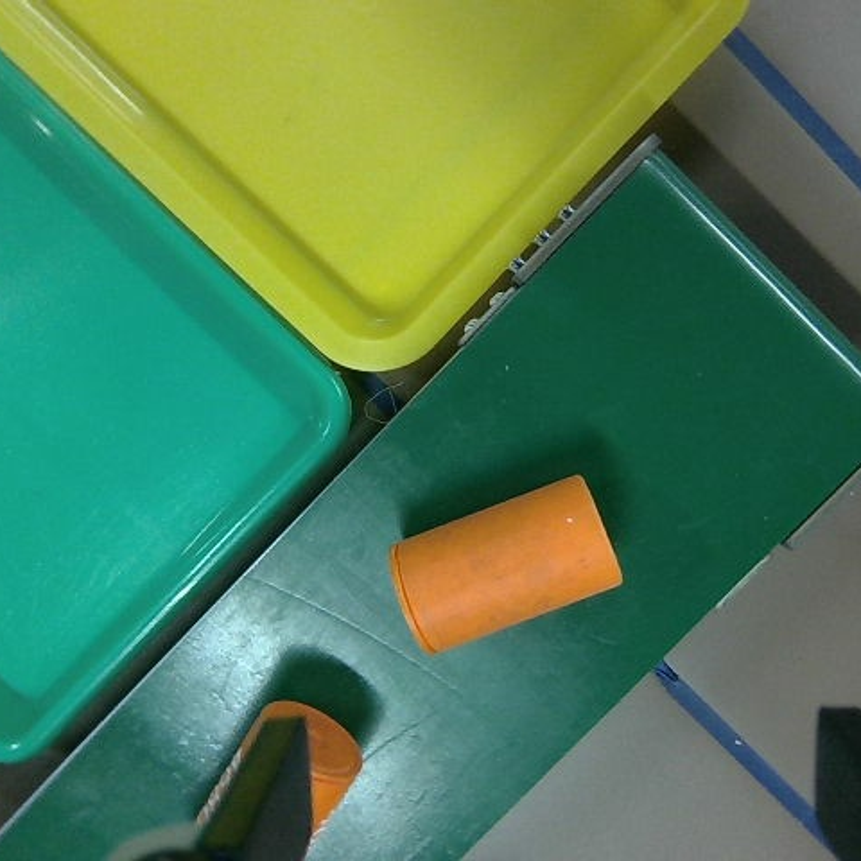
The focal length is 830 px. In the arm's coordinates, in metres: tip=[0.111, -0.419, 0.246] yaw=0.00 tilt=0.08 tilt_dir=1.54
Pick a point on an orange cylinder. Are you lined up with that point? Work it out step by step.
Orange cylinder: at (517, 560)
Where the gripper would land: (527, 573)
Offset right in the picture ≈ -0.004 m
Offset up in the picture ≈ 0.004 m
Picture right, in the arm's axes = (cos(yaw), sin(yaw)) = (cos(0.00), sin(0.00)) = (1.000, 0.000)
Picture up, in the arm's axes = (-sin(yaw), cos(yaw)) = (0.000, 1.000)
Move = offset right * picture right + offset up * picture up = -0.004 * (1.000, 0.000) + 0.004 * (0.000, 1.000) = (-0.004, 0.004) m
New position = tip + move = (0.111, -0.419) + (-0.004, 0.004) = (0.107, -0.415) m
Distance to move = sqrt((-0.004)^2 + 0.004^2) = 0.006 m
Lined up (within 0.02 m)? 0.006 < 0.02, so yes
